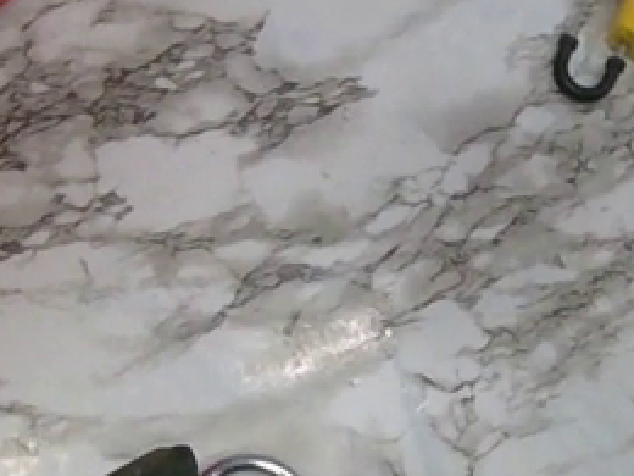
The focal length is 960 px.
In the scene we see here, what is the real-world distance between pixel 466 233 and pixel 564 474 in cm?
12.2

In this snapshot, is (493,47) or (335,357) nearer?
(335,357)

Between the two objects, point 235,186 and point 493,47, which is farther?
point 493,47

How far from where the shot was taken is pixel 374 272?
0.43 m

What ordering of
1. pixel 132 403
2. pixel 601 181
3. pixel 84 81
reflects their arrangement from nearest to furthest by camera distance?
pixel 132 403 < pixel 84 81 < pixel 601 181

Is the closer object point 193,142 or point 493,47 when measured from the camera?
point 193,142

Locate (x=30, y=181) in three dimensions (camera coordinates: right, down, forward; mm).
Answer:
(-110, -21, 407)

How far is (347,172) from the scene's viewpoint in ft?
1.44

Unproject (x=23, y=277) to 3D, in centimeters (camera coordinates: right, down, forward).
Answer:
(-11.1, 1.6, 39.6)

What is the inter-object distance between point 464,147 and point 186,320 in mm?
154

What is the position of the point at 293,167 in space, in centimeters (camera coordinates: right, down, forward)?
(-0.9, -3.0, 43.5)

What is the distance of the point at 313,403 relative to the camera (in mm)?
407

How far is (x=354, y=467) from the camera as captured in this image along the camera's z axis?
1.325ft

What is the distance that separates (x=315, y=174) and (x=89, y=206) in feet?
0.31

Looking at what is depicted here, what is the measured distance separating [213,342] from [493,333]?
126 millimetres

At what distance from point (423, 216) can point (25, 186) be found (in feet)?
0.54

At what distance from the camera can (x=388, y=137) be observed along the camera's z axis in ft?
1.48

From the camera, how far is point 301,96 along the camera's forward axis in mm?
445

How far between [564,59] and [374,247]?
0.14 m

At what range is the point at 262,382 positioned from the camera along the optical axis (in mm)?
405

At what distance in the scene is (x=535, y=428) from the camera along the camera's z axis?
42.7 cm

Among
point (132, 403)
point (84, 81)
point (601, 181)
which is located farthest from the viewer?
point (601, 181)

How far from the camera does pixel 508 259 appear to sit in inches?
17.62
